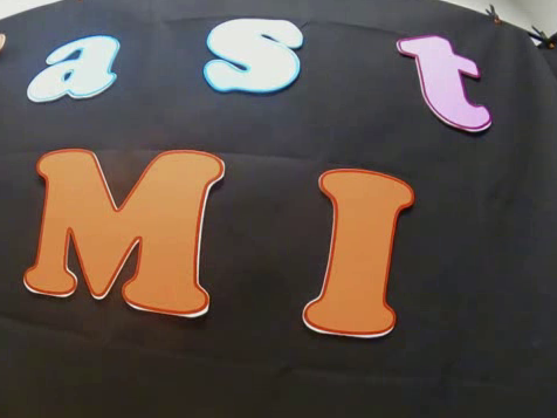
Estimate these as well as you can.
> What's the range from the camera to point (x=276, y=15)?
Approximately 27.3 inches.
> Which has the lower depth value, point (x=61, y=35) or point (x=156, y=130)?
Point (x=156, y=130).
> What depth does the camera see point (x=49, y=335) at?
Approximately 21.4 inches.
> Checking: how far is point (x=100, y=381) from my camera right now?
Approximately 21.1 inches.
> How far is point (x=145, y=89) from point (x=61, y=35)?
Approximately 14.2 inches.
> How far does the camera sit from point (x=145, y=89)?
Approximately 25.7 inches.
> how far away is point (x=156, y=130) from point (x=412, y=267)
Approximately 19.4 inches.
